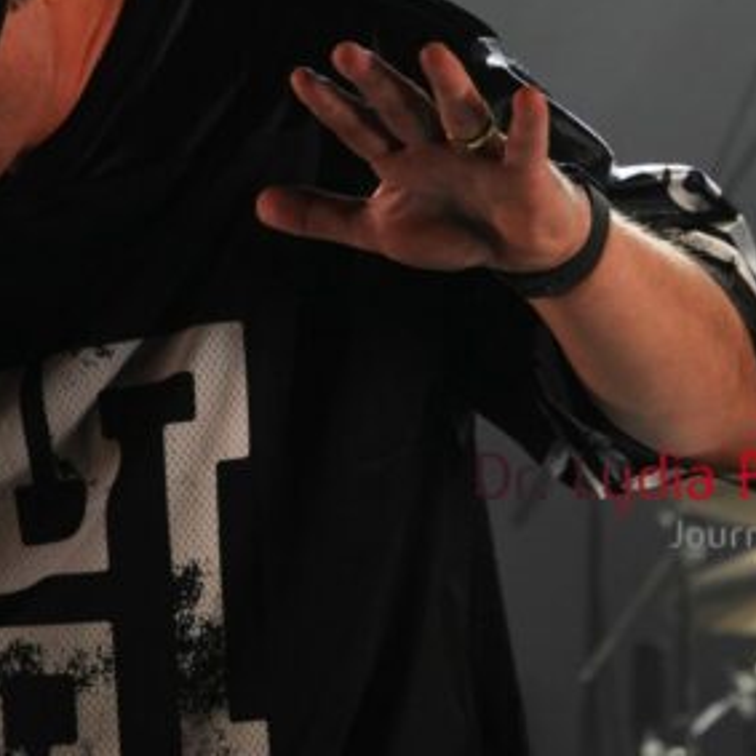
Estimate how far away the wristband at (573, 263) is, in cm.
309.0
